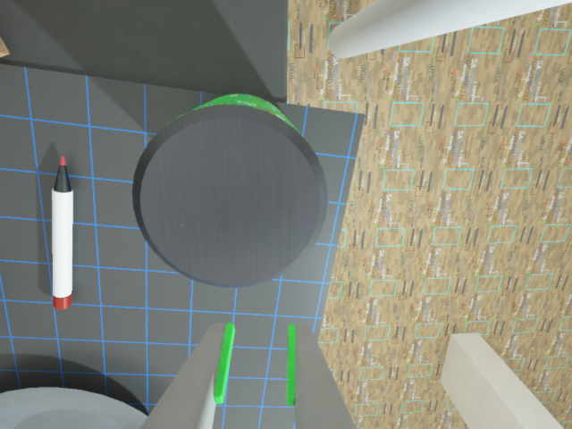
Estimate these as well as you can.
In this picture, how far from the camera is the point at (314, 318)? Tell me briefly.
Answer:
About 285 mm from the camera.
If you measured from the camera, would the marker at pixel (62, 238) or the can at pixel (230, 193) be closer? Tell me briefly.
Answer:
Should be the can.
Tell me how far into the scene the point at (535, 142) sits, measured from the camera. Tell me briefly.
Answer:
Maybe 1172 mm.
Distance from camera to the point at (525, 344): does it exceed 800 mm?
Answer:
yep
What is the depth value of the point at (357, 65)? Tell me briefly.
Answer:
Looks like 1033 mm.
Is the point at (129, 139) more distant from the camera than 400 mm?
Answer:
nope
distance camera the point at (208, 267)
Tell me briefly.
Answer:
Somewhere near 136 mm.
